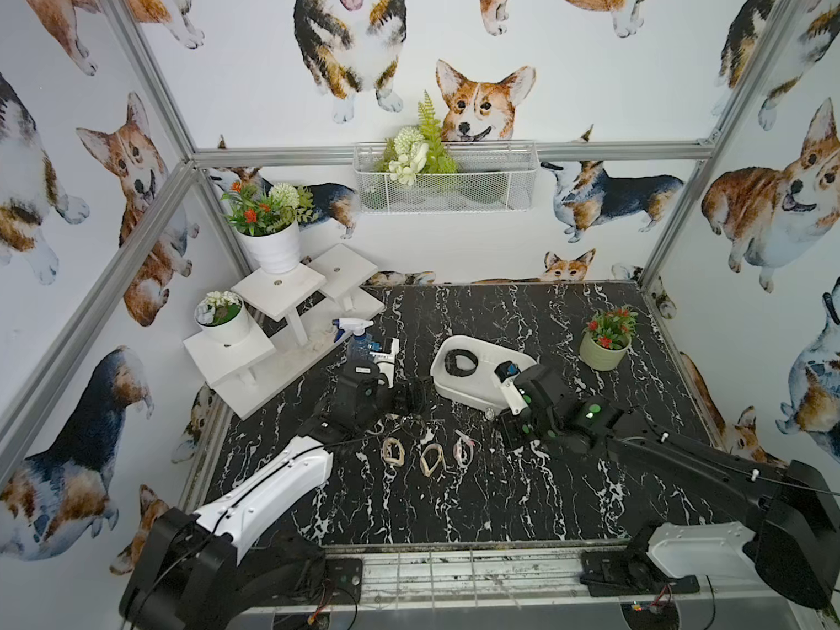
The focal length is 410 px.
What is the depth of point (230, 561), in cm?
41.1
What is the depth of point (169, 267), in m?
0.871
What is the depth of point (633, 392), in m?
1.010
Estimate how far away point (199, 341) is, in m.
0.916
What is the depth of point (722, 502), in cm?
47.5
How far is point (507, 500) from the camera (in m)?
0.847
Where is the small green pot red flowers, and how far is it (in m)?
(605, 340), 0.980 m
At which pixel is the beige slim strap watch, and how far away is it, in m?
(428, 470), 0.859 m
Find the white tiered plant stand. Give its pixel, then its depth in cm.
(300, 304), 91.3 cm
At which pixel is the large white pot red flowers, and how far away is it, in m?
(267, 223), 0.853 m
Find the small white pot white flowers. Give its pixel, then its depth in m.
(222, 316), 0.859 m
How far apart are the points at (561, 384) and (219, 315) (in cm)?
69.2
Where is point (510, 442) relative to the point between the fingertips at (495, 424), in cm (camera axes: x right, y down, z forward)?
1.1, 0.4, -11.1
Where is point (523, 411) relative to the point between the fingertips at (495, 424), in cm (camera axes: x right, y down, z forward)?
3.5, -4.8, -9.9
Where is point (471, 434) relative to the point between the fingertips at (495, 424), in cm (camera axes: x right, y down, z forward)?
-3.8, 5.2, 11.2
